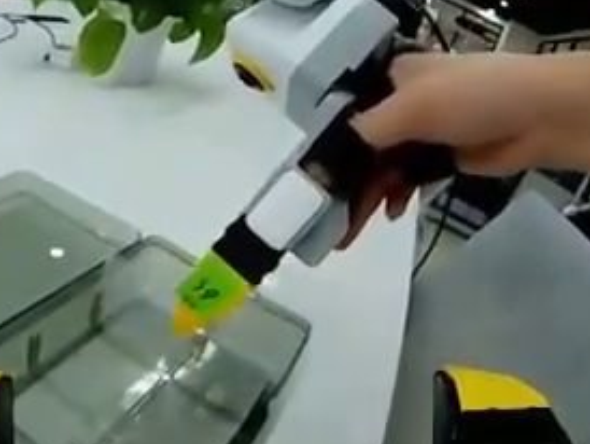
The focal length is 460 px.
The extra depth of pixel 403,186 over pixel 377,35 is 5.1 centimeters.
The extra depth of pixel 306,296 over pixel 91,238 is 10.0 centimeters.
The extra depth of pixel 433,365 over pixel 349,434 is 7.3 centimeters.
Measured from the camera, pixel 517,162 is 20.9 centimeters away.
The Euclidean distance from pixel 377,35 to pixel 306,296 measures 23.5 centimeters.
